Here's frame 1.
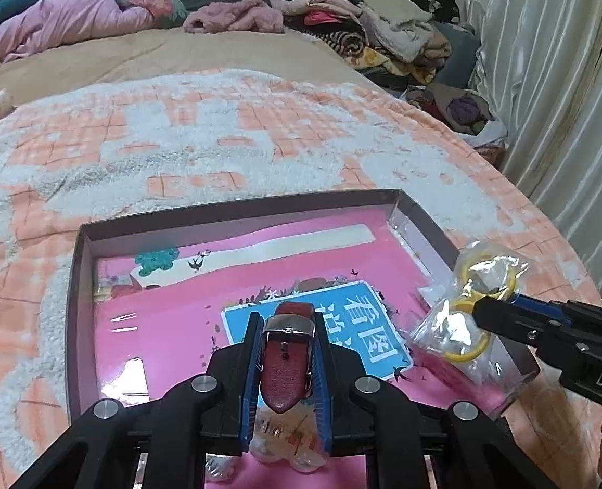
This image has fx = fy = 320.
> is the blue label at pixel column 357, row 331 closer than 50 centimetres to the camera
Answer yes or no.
yes
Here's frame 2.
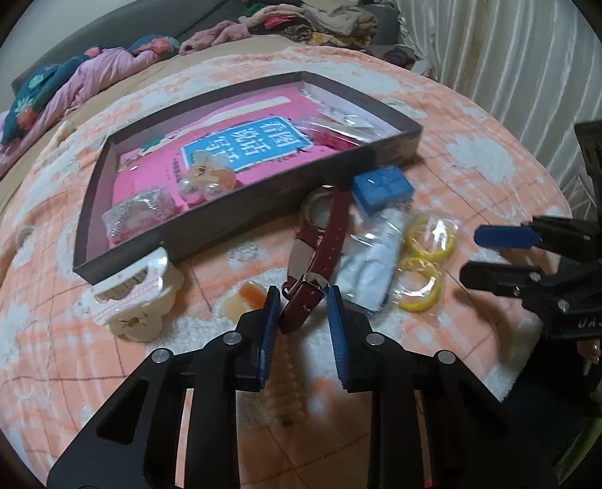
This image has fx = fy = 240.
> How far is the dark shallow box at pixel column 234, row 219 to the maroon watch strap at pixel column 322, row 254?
approximately 6.1 centimetres
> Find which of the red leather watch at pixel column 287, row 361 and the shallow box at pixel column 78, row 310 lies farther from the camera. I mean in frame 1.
the shallow box
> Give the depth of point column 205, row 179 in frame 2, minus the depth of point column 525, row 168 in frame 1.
-112.0 centimetres
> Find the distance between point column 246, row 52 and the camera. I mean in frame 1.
approximately 80.8 centimetres
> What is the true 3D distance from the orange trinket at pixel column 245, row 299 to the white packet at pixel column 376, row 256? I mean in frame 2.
approximately 7.7 centimetres
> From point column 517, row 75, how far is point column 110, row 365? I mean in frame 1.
approximately 194.6 centimetres
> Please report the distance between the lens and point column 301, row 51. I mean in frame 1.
approximately 93.8 centimetres
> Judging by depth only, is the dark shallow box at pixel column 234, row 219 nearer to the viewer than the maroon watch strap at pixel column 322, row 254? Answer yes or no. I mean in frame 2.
no
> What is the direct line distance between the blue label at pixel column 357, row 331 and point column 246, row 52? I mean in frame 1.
approximately 87.4 centimetres
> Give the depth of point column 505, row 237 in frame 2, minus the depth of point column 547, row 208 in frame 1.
-108.6 centimetres
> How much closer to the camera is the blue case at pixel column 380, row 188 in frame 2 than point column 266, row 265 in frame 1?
9.5 centimetres
